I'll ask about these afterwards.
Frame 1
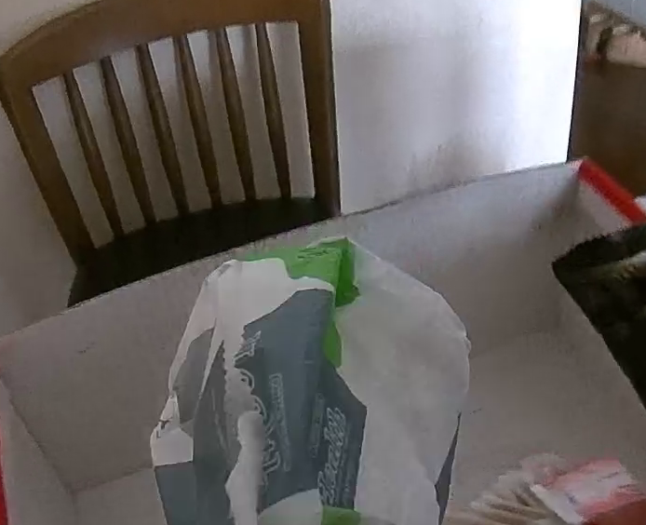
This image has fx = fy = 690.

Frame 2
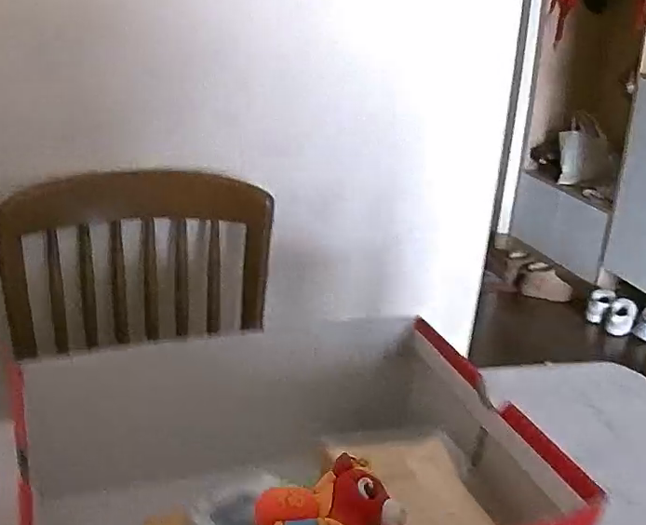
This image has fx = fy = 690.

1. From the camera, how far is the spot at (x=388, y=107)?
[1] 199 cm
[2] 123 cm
2
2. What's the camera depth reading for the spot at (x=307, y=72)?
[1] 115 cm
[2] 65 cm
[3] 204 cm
1
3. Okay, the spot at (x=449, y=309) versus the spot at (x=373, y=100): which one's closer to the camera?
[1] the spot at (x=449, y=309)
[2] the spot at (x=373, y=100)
2
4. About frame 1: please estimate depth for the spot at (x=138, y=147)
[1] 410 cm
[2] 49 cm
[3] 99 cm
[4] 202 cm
3
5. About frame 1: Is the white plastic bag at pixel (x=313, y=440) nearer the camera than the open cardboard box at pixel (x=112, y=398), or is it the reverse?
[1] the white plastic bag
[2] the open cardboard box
1
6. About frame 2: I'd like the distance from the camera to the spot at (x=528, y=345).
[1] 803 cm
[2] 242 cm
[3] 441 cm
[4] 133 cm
2
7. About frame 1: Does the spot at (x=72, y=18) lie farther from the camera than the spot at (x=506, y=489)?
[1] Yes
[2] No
1
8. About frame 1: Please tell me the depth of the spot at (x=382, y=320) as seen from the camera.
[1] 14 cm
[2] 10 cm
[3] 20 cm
1
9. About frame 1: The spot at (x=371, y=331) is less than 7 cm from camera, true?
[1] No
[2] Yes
1
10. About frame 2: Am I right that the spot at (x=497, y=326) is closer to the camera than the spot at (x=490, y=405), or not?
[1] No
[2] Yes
1
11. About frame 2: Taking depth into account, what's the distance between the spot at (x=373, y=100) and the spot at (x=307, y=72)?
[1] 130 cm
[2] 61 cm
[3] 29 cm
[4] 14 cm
4
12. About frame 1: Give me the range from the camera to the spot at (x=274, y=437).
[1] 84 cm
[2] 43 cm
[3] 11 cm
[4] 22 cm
3
